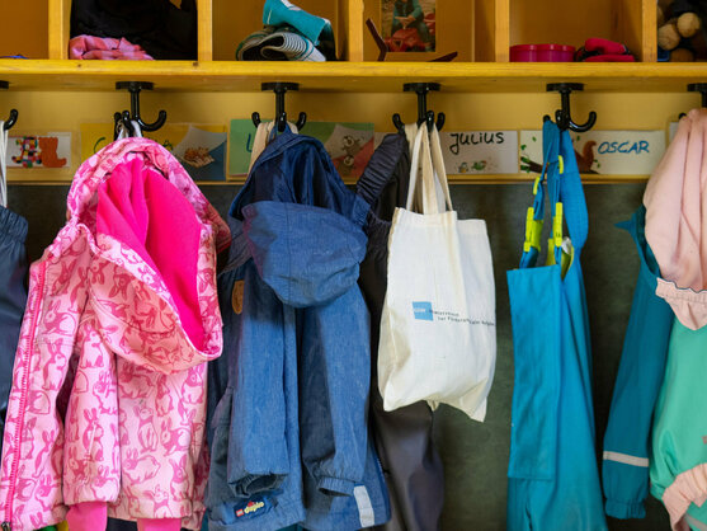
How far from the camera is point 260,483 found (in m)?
1.54

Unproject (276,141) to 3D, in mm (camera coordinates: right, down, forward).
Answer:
(-145, -232, 1613)

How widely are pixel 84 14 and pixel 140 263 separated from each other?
0.58m

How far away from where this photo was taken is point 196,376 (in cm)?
160

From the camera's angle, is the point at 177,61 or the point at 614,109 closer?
the point at 177,61

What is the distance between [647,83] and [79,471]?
136cm

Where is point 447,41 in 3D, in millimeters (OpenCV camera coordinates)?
(213, -508, 1949)

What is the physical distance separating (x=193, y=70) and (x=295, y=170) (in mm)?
270

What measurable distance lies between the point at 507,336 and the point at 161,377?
78 centimetres

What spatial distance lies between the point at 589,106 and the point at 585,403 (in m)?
0.68

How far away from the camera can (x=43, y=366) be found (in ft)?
5.05

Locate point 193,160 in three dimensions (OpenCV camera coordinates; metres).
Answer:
(-0.35, -0.23, 1.87)

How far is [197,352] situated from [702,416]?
95 centimetres

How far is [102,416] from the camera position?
1.53 m

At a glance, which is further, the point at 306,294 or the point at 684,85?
the point at 684,85

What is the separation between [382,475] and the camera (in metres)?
1.65

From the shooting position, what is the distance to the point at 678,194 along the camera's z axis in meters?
1.70

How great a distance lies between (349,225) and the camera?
5.16 ft

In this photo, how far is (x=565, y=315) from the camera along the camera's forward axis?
1696 millimetres

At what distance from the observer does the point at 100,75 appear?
165cm
